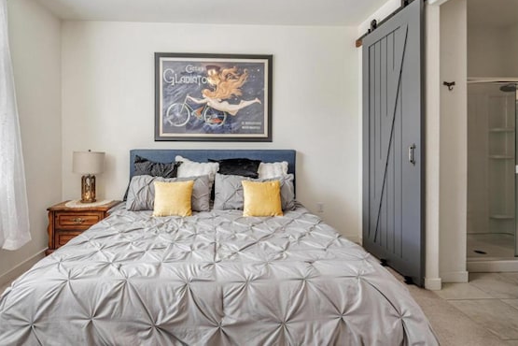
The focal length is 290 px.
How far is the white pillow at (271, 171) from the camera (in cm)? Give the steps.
Edges: (257, 171), (288, 169)
Actual span ≈ 34.5 cm
Apparent span = sqrt((288 - 257)^2 + (171 - 169)^2) = 31 px
Distance = focal length * actual span / apparent span = 290 * 34.5 / 31 = 322.7 cm
